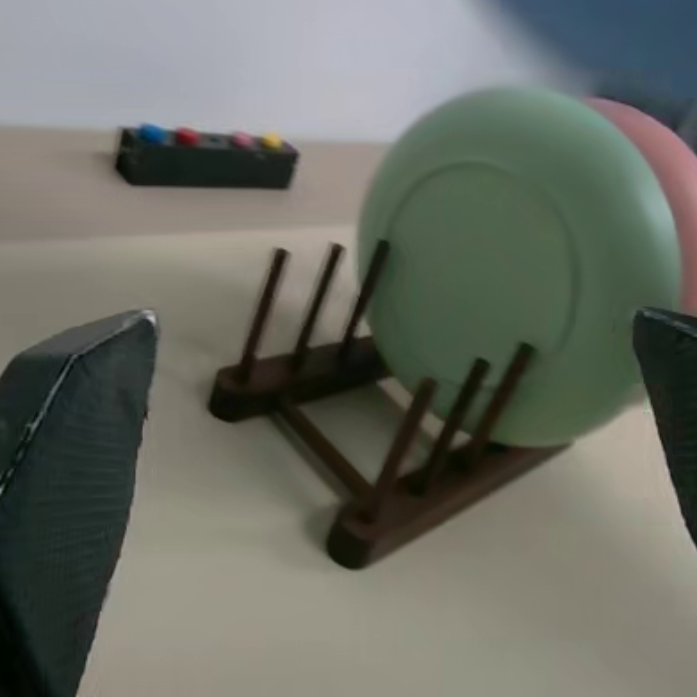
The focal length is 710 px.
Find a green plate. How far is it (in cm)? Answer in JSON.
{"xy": [526, 223], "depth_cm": 30.5}
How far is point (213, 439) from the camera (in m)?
0.35
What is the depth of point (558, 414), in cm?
31.8
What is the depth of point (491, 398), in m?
0.33
